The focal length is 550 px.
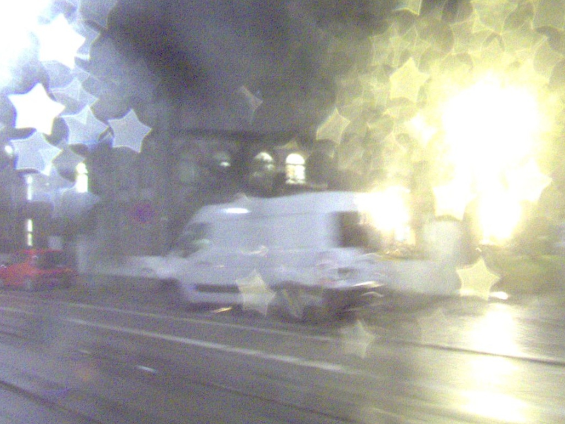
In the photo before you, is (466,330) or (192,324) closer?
(466,330)

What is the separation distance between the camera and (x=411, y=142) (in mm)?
24152

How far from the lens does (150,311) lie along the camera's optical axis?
13.6m

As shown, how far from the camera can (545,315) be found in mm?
10268

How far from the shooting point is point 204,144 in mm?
32971

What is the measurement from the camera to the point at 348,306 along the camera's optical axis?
10.0 meters

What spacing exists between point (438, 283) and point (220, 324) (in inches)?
224

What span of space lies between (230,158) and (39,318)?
22.4 metres

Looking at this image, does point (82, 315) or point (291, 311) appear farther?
point (82, 315)

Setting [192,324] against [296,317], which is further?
[192,324]

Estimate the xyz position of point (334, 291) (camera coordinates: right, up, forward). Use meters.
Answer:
(0.95, -1.42, 9.95)

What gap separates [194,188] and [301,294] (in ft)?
75.8

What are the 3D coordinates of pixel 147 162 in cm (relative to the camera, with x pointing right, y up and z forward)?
(-830, 295, 3382)

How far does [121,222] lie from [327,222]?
27667 millimetres

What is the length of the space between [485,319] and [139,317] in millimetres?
7318

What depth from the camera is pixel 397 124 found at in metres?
22.1

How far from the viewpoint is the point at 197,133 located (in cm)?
3242

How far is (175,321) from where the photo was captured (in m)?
11.6

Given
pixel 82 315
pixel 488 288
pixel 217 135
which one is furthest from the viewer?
pixel 217 135

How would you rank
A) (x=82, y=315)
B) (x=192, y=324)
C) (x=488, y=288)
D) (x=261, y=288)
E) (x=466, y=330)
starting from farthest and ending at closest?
(x=488, y=288) > (x=82, y=315) > (x=192, y=324) > (x=261, y=288) > (x=466, y=330)

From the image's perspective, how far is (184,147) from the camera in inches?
1282

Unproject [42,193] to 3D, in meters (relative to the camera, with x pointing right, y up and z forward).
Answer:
(-18.66, 1.34, 42.91)

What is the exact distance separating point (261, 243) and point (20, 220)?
4973cm
